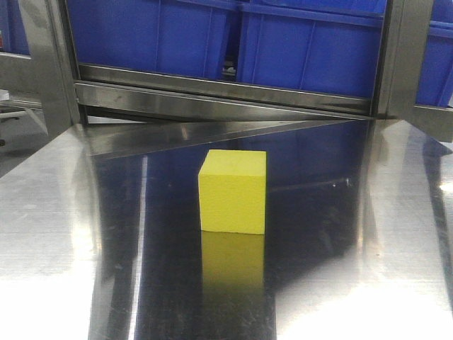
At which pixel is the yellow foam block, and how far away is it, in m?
(232, 183), 0.307 m
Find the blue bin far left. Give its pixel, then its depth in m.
(14, 40), 0.713 m
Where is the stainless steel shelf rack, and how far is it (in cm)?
(137, 129), 68.0 cm
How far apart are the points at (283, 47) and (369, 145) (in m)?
0.266
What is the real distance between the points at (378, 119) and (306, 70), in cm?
17.0
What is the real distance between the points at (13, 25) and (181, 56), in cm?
33.9
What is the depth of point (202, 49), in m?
0.717
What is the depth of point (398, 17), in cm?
60.5
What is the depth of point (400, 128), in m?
0.662
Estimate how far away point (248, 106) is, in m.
0.699
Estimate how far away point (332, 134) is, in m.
0.757
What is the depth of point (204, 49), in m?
0.717
